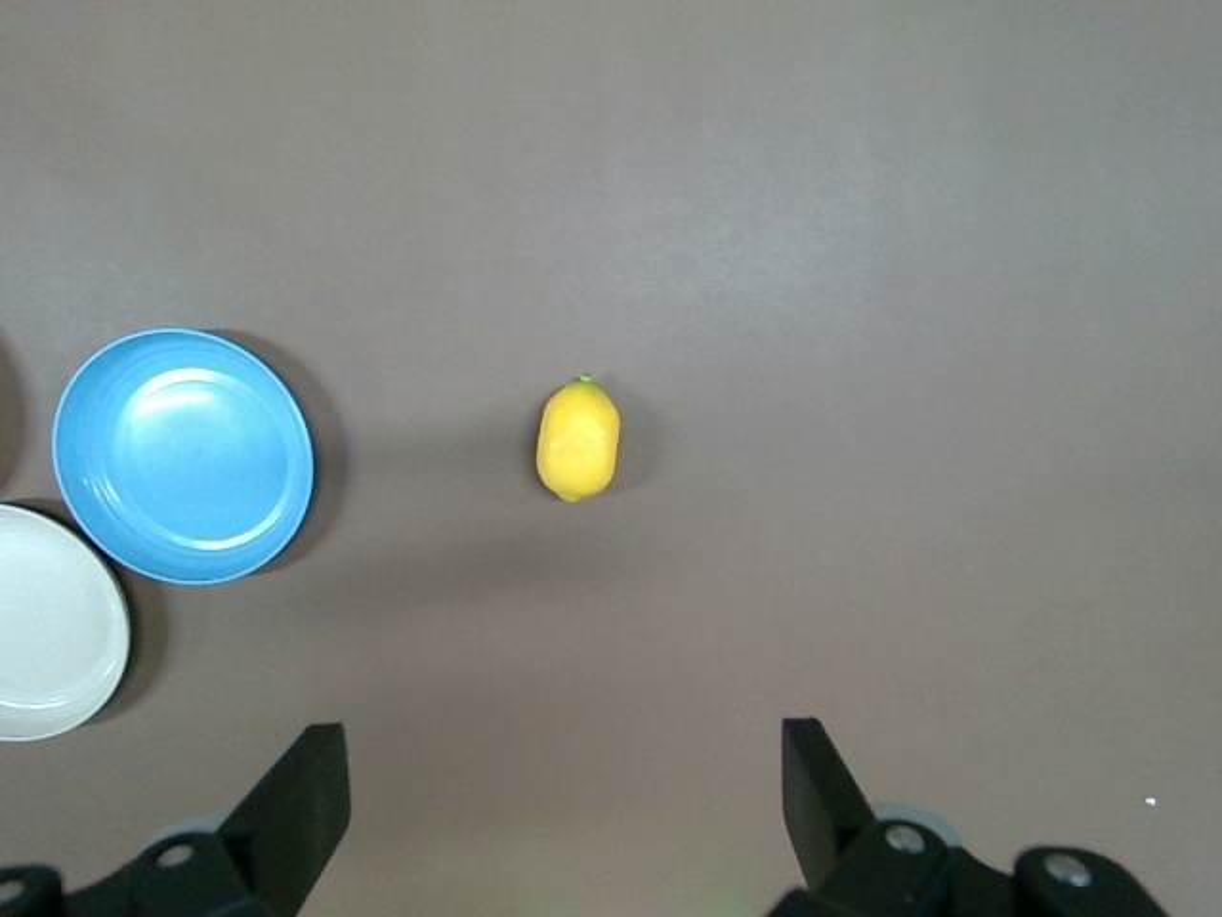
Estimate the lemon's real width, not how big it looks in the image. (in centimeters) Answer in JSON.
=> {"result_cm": 5.8}
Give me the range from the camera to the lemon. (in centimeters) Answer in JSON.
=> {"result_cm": 51.3}
